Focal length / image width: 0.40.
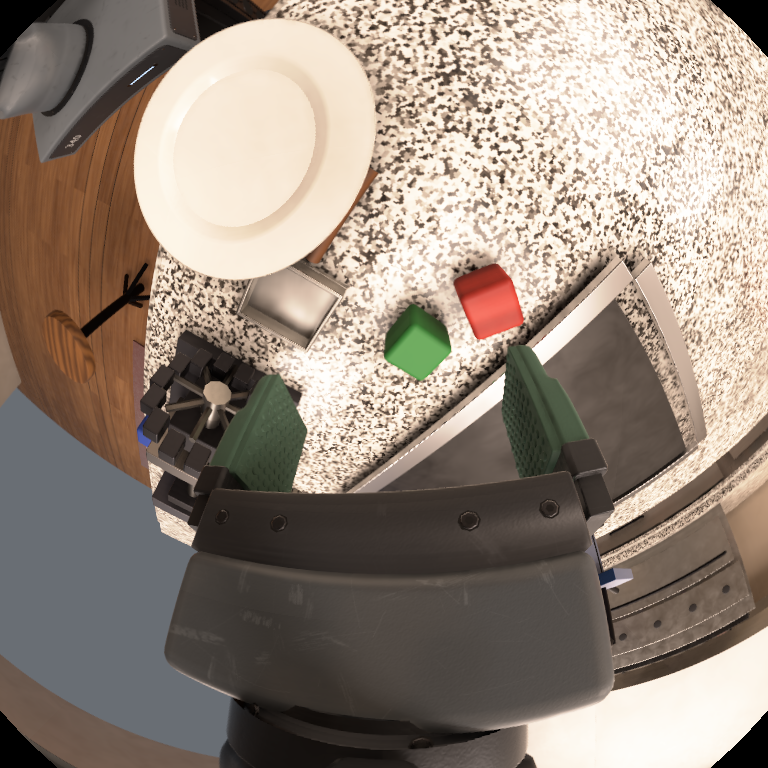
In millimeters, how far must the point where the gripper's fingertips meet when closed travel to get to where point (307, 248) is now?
172

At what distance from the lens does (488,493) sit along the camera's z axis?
0.061 metres

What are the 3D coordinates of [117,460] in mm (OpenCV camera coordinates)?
(-3217, 923, 2587)

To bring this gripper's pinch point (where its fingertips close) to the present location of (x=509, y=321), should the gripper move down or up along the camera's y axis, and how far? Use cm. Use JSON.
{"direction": "up", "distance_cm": 6.0}

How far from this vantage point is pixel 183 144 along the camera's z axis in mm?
183

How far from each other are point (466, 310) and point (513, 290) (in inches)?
1.77

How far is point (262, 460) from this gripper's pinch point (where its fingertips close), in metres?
0.062

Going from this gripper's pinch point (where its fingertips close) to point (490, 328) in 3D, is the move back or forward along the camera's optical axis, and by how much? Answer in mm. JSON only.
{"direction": "forward", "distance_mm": 126}

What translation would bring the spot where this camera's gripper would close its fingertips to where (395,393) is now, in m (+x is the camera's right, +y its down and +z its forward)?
(0.009, 0.008, 0.249)

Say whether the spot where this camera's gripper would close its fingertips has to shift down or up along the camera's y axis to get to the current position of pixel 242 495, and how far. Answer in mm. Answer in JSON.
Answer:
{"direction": "down", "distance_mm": 25}

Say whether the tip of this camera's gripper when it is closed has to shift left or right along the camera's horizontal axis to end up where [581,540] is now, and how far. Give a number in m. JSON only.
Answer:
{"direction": "right", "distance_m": 0.035}

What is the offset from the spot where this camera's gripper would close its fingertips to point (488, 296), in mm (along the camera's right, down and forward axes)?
(83, -78, 106)

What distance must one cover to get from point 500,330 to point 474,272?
0.060m

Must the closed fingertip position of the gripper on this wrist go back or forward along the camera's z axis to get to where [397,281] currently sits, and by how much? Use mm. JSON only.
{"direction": "forward", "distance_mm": 154}

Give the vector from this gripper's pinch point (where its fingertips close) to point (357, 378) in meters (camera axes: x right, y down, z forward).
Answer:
(-0.037, -0.011, 0.237)

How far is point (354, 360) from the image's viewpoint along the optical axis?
1.151 feet

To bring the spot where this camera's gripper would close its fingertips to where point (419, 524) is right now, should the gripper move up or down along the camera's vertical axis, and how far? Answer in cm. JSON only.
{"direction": "down", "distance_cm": 2.5}

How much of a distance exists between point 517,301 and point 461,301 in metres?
0.050

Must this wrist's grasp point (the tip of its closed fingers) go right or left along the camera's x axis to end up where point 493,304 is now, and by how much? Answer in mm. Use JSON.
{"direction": "right", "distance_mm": 88}

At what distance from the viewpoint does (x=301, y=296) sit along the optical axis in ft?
0.964
